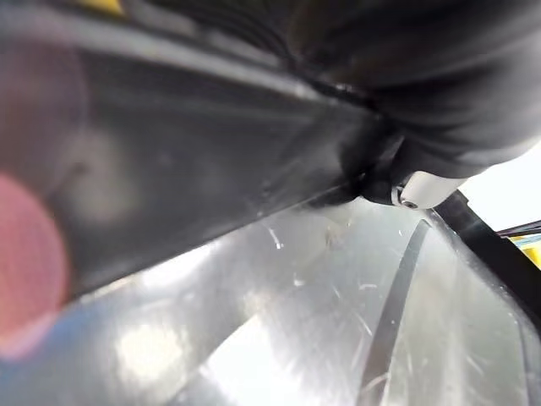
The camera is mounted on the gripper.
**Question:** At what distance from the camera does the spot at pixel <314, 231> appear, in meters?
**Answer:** It's about 0.102 meters away.

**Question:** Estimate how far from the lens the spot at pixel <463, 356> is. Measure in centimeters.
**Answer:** About 11.9 centimeters.

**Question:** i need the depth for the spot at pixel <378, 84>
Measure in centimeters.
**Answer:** About 8.6 centimeters.

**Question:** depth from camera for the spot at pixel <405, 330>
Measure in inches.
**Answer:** The depth is 4.1 inches.

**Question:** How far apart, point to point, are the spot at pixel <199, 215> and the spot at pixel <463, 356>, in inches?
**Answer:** roughly 5.2 inches

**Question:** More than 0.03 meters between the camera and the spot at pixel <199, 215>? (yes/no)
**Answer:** Yes.

